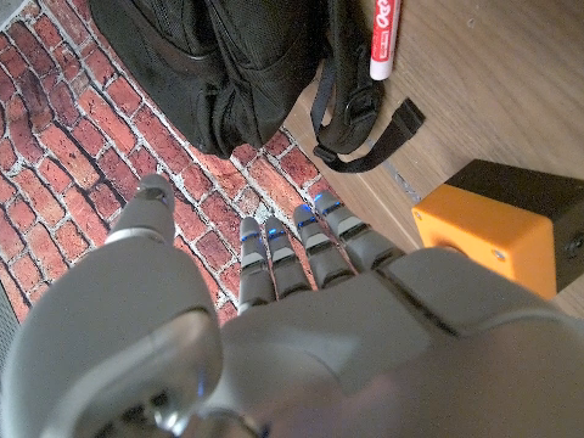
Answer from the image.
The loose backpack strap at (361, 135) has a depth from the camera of 31cm.
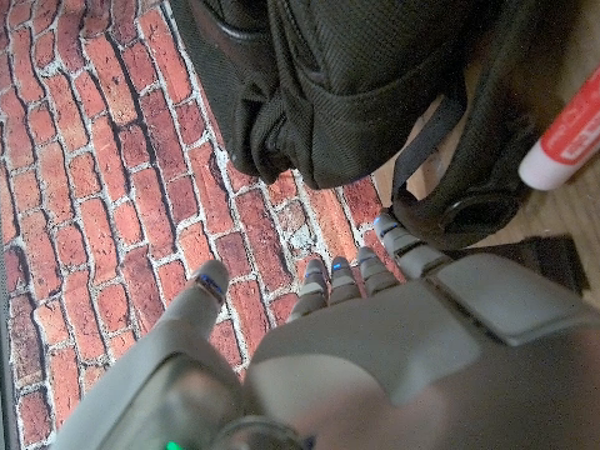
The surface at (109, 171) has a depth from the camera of 62cm.
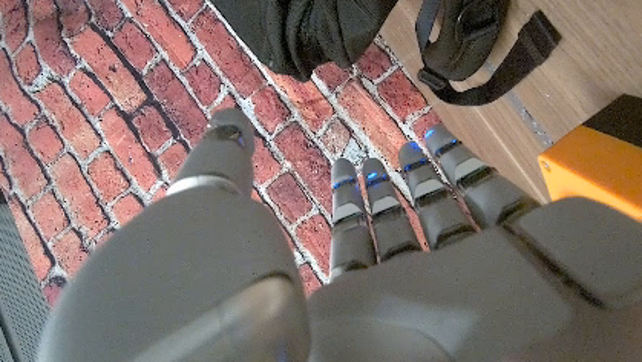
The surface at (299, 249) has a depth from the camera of 65cm.
